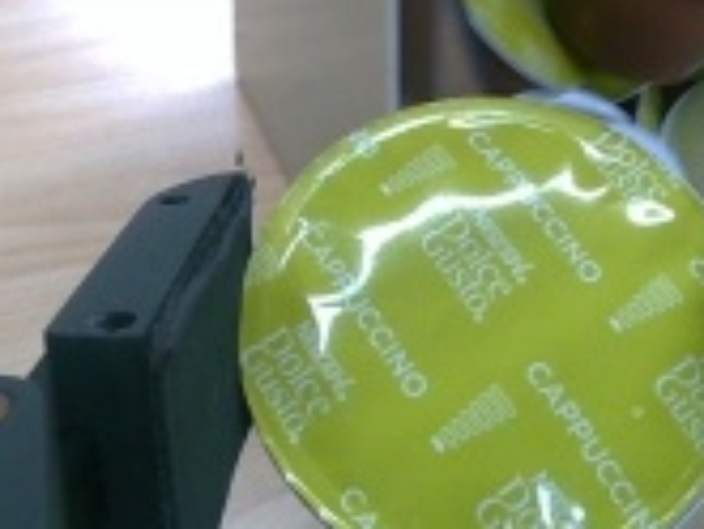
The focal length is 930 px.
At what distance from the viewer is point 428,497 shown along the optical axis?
0.084m

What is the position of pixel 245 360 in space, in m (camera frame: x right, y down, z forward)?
(-0.010, 0.009, 0.089)

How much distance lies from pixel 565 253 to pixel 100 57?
0.246 m

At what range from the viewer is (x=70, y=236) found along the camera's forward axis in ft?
0.841

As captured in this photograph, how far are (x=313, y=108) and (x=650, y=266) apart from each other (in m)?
0.155

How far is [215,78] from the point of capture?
0.990ft

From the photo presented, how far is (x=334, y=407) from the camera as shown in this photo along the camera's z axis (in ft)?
0.282

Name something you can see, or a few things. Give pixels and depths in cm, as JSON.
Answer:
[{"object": "yellow-green cappuccino capsule", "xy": [492, 334], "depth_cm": 8.6}]

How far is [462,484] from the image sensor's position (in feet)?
0.274

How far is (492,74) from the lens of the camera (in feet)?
0.608

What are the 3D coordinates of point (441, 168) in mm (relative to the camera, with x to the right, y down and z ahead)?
(9, -10, 92)

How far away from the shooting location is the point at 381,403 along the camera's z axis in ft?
0.279

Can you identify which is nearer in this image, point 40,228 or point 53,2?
point 40,228

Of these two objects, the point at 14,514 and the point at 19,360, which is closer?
the point at 14,514

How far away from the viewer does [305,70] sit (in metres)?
0.232

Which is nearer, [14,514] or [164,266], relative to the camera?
[14,514]

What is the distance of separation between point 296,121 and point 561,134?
6.40 inches

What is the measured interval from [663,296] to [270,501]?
14.2cm
